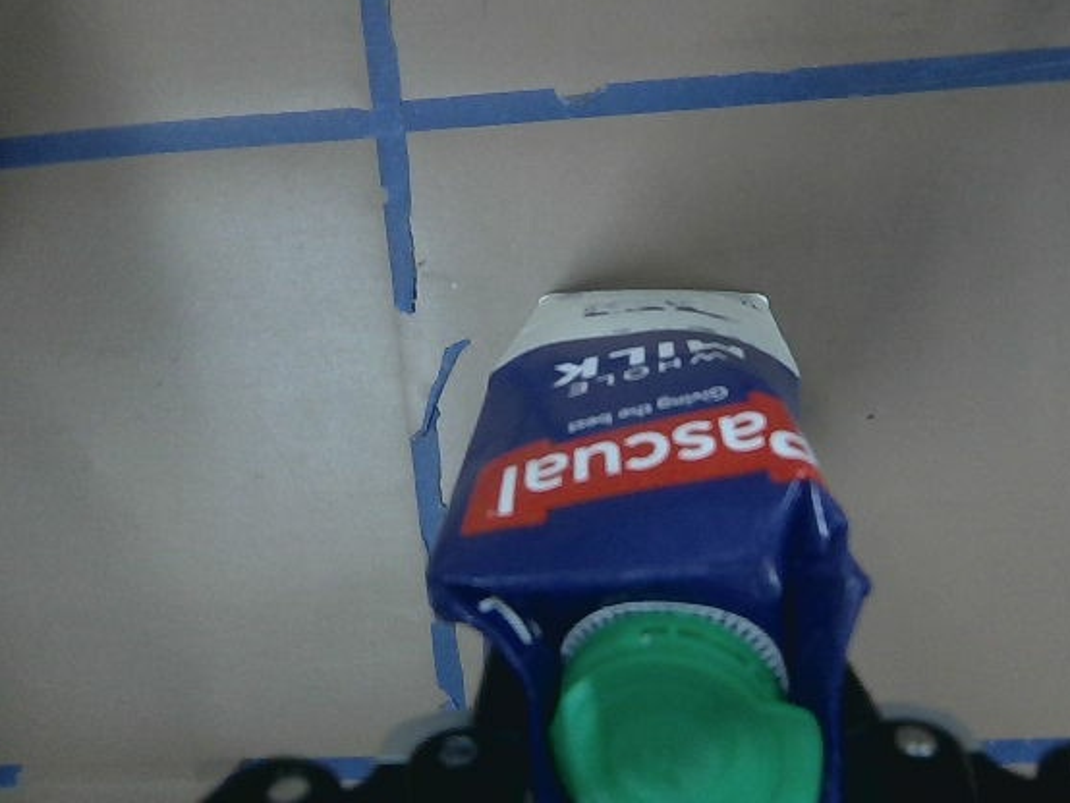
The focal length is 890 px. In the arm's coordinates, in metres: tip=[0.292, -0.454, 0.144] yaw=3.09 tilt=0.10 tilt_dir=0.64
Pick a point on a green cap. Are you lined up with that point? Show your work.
Green cap: pixel (673, 711)
Going straight down, the gripper lands at: (657, 444)
Error right in the image ≈ 0.002 m
Error up in the image ≈ 0.017 m (as if seen from straight overhead; perspective puts the point's pixel below the landing spot)
Image right, in the arm's axes = (cos(yaw), sin(yaw)) = (cos(3.09), sin(3.09)) = (-0.999, 0.052)
Image up, in the arm's axes = (-sin(yaw), cos(yaw)) = (-0.052, -0.999)
Move = error right · image right + error up · image up = 0.002 · (-0.999, 0.052) + 0.017 · (-0.052, -0.999) = (-0.003, -0.017) m
Target = tip + move = (0.292, -0.454) + (-0.003, -0.017) = (0.289, -0.471) m
Length of the move = √((-0.003)² + (-0.017)²) = 0.017 m
Lined up (within 0.02 m)? 0.017 < 0.02, so yes
